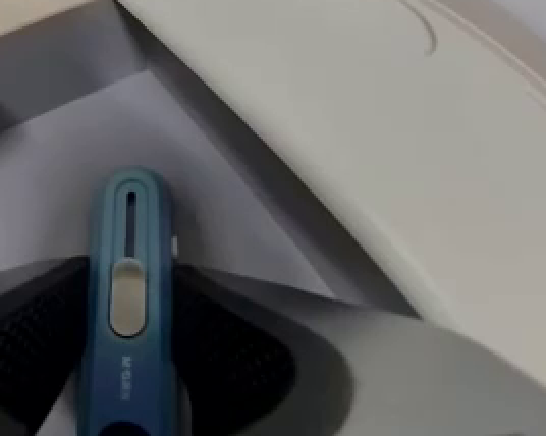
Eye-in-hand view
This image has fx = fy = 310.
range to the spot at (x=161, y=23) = 9cm.
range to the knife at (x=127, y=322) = 10cm.
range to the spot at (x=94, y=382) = 9cm.
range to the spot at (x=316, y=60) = 10cm.
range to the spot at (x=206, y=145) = 15cm.
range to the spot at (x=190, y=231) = 13cm.
